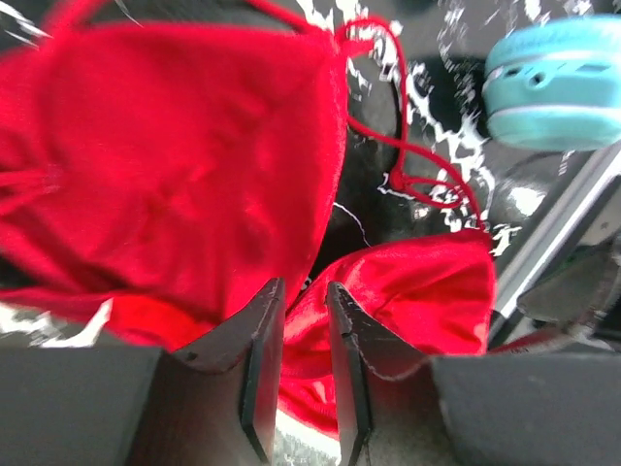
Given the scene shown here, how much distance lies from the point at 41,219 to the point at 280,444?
18.4 centimetres

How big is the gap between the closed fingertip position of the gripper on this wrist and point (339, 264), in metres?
0.039

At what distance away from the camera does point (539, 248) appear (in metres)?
0.305

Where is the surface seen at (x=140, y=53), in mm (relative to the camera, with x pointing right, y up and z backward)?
(-59, 63, -130)

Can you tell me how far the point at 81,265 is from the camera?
0.499ft

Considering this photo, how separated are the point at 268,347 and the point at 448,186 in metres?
0.185

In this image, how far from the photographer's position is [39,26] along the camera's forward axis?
0.449ft

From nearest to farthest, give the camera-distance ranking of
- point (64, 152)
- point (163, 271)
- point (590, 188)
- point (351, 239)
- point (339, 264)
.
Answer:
point (64, 152) → point (163, 271) → point (339, 264) → point (351, 239) → point (590, 188)

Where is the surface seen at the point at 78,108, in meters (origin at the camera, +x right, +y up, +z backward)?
(-0.085, 0.046, -0.135)

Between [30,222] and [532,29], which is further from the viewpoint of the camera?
[532,29]

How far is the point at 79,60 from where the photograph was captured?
12.9cm

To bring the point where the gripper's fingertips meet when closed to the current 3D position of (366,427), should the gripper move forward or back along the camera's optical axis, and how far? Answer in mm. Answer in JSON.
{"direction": "back", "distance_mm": 90}

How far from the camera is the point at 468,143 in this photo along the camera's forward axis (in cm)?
24.1

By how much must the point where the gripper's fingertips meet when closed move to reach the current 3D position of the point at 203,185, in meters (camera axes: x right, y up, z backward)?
(-0.043, 0.040, -0.009)

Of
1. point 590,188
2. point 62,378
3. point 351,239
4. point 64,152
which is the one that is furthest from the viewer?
point 590,188

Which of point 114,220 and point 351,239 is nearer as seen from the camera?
point 114,220

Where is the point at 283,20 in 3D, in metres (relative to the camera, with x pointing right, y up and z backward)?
(-0.013, 0.100, -0.173)

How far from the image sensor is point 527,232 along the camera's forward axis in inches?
11.53

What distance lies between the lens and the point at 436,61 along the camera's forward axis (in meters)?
0.216

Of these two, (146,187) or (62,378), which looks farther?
(146,187)

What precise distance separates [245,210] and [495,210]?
0.194 metres

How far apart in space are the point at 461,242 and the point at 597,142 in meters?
0.089

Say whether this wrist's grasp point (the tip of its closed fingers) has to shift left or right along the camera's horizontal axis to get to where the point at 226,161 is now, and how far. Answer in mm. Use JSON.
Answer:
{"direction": "left", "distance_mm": 32}

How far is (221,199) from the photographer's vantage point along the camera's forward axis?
15.8 cm

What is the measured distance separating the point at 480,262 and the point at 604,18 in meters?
0.121

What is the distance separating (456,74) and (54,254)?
0.228 metres

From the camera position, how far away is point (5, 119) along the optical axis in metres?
0.128
